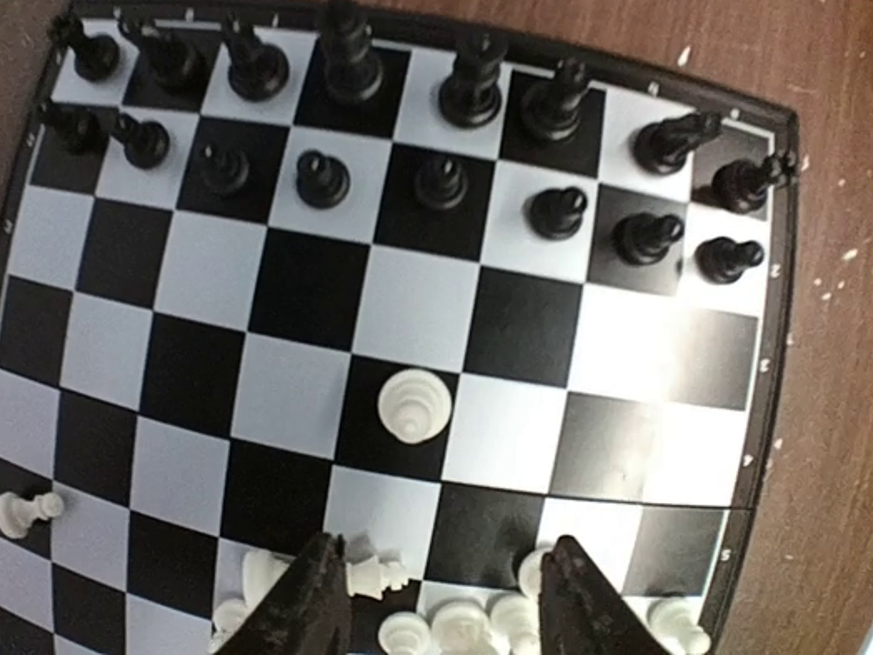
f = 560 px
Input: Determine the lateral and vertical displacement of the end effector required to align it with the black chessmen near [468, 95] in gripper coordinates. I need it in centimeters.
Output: Move the gripper 0.7 centimeters right and 6.8 centimeters up.
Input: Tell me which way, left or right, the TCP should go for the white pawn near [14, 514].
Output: The answer is left.
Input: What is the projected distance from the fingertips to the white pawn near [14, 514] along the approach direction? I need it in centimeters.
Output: The white pawn near [14, 514]: 2.7 centimeters.
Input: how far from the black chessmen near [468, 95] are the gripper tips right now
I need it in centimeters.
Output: 12.0 centimeters, roughly.
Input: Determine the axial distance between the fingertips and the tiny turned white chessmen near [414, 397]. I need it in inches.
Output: Around 2.5 inches forward.
